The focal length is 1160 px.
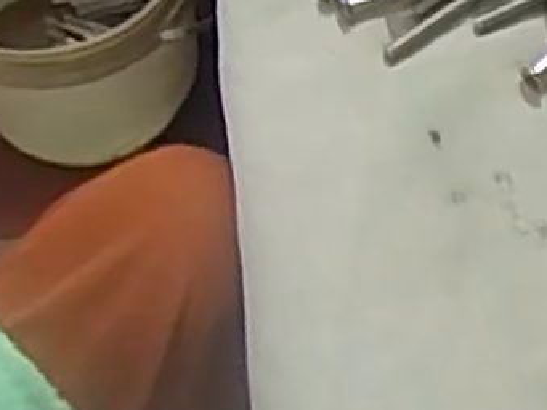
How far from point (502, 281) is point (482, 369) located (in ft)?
0.119

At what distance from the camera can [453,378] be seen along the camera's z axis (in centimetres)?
43.4

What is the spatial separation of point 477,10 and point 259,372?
187mm

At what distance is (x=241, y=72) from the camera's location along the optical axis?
0.507m

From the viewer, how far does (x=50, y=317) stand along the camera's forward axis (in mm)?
470

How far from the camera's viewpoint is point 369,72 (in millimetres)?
498

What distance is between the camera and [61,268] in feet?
1.562

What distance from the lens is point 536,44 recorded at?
0.495m

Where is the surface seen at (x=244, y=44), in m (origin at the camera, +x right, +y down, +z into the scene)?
(-0.013, -0.071, 0.511)

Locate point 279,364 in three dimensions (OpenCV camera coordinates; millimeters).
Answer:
(3, 61, 441)

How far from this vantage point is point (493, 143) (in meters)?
0.475

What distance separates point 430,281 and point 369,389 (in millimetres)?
50

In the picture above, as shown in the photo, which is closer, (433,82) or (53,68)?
(433,82)

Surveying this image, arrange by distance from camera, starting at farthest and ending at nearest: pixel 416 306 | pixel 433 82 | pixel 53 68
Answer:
pixel 53 68 > pixel 433 82 > pixel 416 306

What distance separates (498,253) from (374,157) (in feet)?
0.211

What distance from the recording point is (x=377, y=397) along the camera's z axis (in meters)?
0.432

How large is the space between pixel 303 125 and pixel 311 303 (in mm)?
81

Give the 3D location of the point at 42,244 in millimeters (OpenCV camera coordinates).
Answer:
(-96, 16, 484)

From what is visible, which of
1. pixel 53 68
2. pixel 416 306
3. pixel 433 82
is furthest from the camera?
pixel 53 68

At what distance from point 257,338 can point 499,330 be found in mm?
93

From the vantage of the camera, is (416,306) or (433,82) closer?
(416,306)

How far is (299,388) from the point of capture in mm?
436
